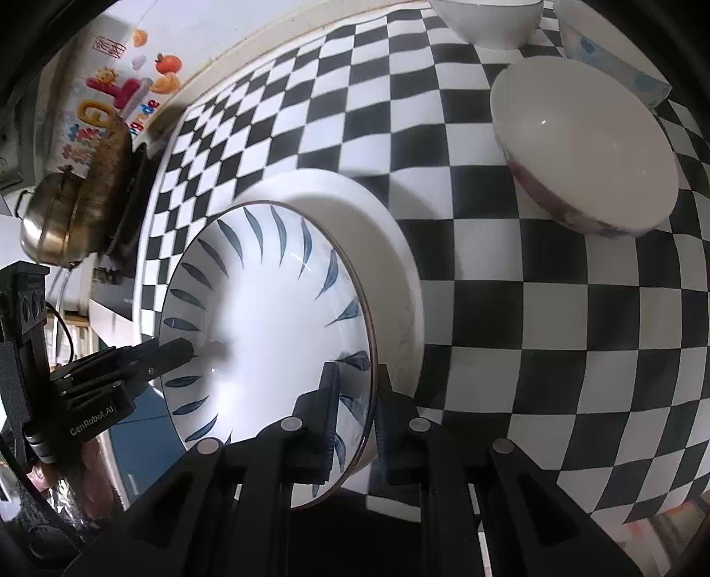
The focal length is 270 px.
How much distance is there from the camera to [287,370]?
152mm

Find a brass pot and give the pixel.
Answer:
[58, 213]

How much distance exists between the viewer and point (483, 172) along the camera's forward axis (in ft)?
0.458

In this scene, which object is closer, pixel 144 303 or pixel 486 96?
pixel 486 96

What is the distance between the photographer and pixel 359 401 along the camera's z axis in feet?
0.397

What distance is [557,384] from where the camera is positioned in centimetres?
11.3

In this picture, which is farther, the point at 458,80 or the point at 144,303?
the point at 144,303

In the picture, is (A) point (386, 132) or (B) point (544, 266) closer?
(B) point (544, 266)

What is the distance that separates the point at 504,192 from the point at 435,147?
0.056 meters

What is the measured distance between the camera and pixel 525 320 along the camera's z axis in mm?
125

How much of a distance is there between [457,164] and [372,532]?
26.4cm

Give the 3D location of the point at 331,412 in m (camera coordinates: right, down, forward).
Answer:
(-0.008, 0.039, 0.091)

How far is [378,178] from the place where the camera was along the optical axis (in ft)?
0.563

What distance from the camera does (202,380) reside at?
177 millimetres

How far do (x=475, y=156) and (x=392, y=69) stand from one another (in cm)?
12.2

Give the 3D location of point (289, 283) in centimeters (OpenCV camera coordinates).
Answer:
(-3.5, -1.0, 14.9)

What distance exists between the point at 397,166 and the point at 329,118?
0.089 m

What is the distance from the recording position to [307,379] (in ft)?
0.478
